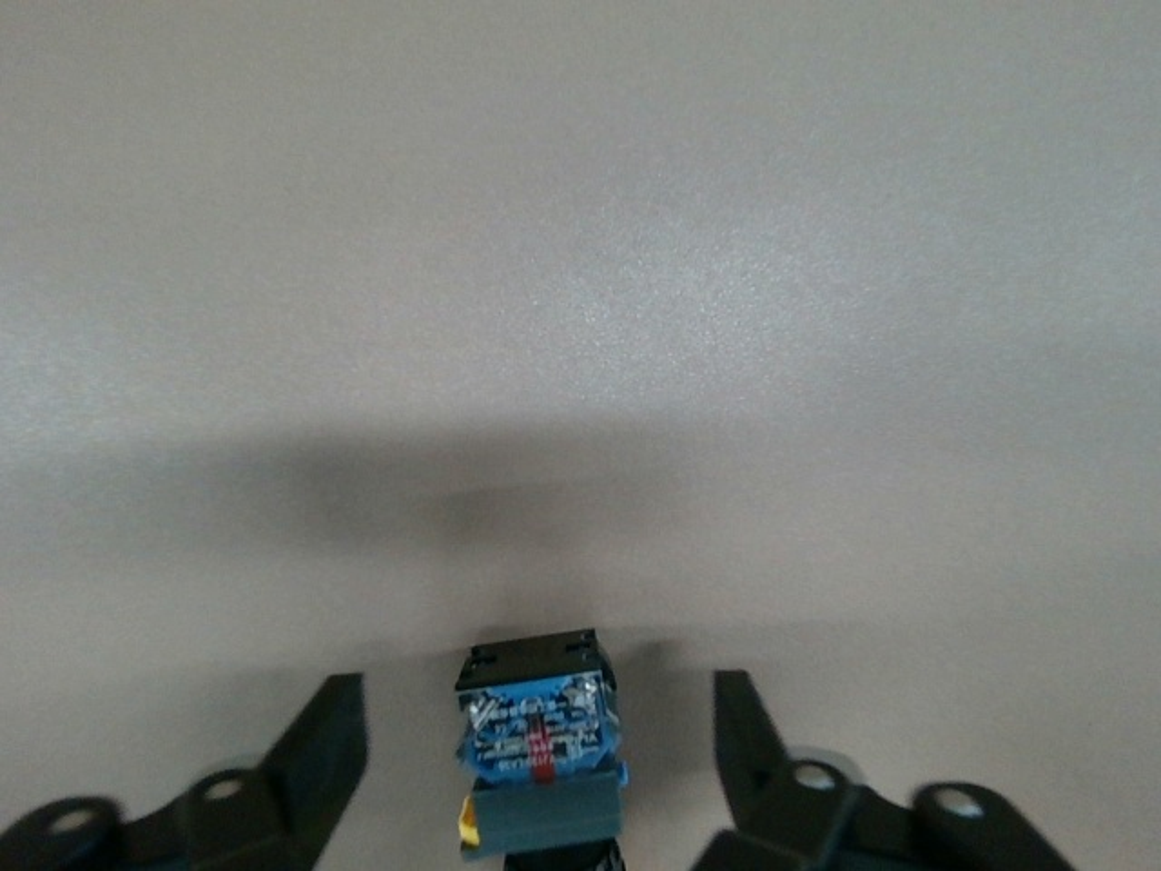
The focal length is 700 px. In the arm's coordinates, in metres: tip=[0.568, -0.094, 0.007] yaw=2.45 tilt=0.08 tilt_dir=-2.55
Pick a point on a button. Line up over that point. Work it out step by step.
Button: at (536, 744)
Where the gripper would land: (538, 693)
Error right in the image ≈ 0.000 m
Error up in the image ≈ -0.004 m
Image right, in the arm's axes = (cos(yaw), sin(yaw)) = (cos(2.45), sin(2.45)) = (-0.770, 0.638)
Image up, in the arm's axes = (-sin(yaw), cos(yaw)) = (-0.638, -0.770)
Move = error right * image right + error up * image up = 0.000 * (-0.770, 0.638) + (-0.004) * (-0.638, -0.770) = (0.003, 0.003) m
New position = tip + move = (0.568, -0.094) + (0.003, 0.003) = (0.571, -0.091) m
Distance to move = sqrt(0.003^2 + 0.003^2) = 0.004 m
Already lined up (within 0.02 m)? 0.004 < 0.02, so yes
